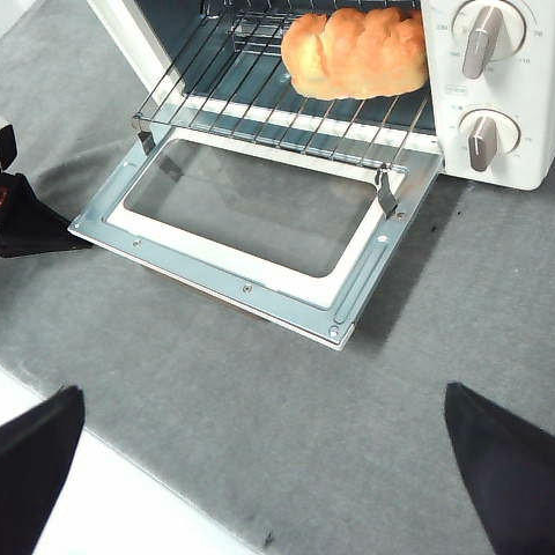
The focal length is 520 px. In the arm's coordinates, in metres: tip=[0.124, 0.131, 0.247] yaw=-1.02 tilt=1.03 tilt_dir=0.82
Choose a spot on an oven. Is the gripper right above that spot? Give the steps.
Oven: pixel (483, 80)
Spot straight below the gripper: (419, 543)
Gap right in the image ≈ 0.088 m
Gap up in the image ≈ 0.214 m
Image right, in the arm's axes = (cos(yaw), sin(yaw)) = (cos(-1.02), sin(-1.02)) = (0.523, -0.852)
Image up, in the arm's axes = (-sin(yaw), cos(yaw)) = (0.852, 0.523)
Move = gap right × image right + gap up × image up = 0.088 × (0.523, -0.852) + 0.214 × (0.852, 0.523) = (0.228, 0.037) m
Goal = tip + move = (0.124, 0.131) + (0.228, 0.037) = (0.352, 0.168) m
Distance to move = √(0.228² + 0.037²) = 0.231 m
Lined up (within 0.02 m)? 0.231 ≥ 0.02, so no
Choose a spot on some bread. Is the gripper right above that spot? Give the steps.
Bread: pixel (355, 52)
Spot straight below the gripper: (419, 543)
Gap right in the image ≈ 0.022 m, ignoring height (the point only appears left of the landing spot because of the viewpoint)
Gap up in the image ≈ 0.269 m
Image right, in the arm's axes = (cos(yaw), sin(yaw)) = (cos(-1.02), sin(-1.02)) = (0.523, -0.852)
Image up, in the arm's axes = (-sin(yaw), cos(yaw)) = (0.852, 0.523)
Move = gap right × image right + gap up × image up = 0.022 × (0.523, -0.852) + 0.269 × (0.852, 0.523) = (0.241, 0.122) m
Goal = tip + move = (0.124, 0.131) + (0.241, 0.122) = (0.365, 0.253) m
Distance to move = √(0.241² + 0.122²) = 0.270 m
Lined up (within 0.02 m)? 0.270 ≥ 0.02, so no
